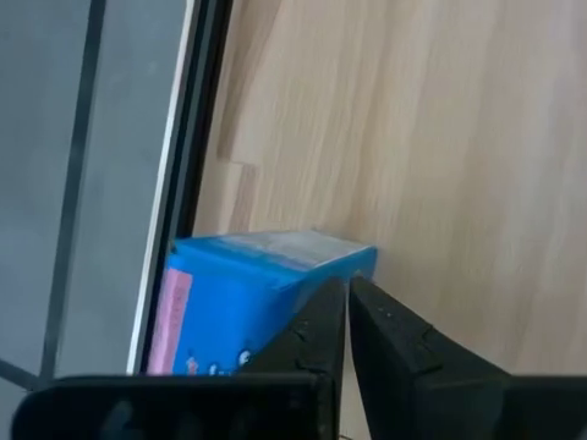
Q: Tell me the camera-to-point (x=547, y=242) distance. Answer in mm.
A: About 185 mm from the camera.
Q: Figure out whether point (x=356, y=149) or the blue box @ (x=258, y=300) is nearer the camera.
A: It looks like the blue box @ (x=258, y=300) is nearer.
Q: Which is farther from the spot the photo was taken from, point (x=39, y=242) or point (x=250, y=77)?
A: That's point (x=39, y=242).
